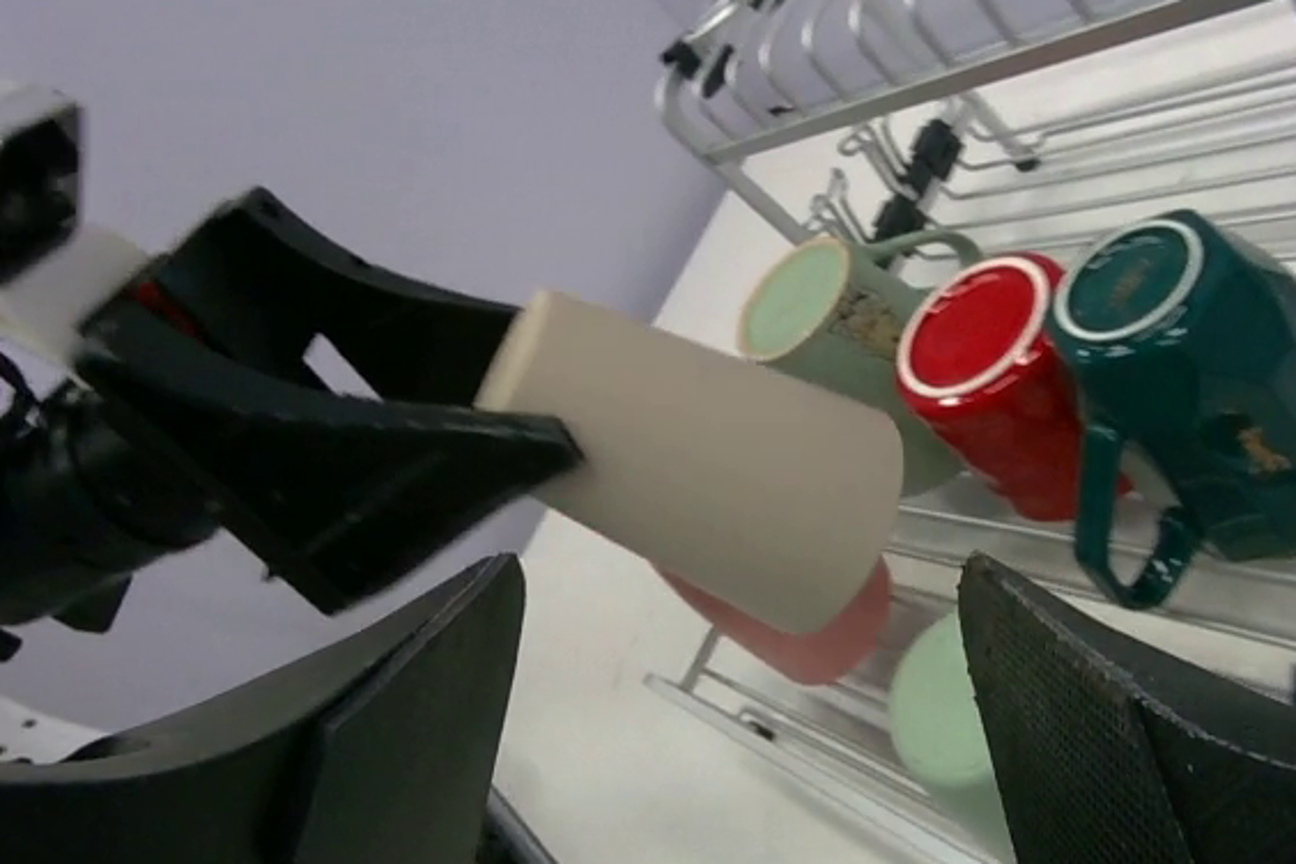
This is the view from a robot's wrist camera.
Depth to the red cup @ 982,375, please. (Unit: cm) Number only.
34.0
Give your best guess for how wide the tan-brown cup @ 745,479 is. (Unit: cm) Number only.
6.7
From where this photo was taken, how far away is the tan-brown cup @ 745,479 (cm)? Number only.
27.0
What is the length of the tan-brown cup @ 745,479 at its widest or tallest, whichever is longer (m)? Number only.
0.132
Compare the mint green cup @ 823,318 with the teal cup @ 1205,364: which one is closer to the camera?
teal cup
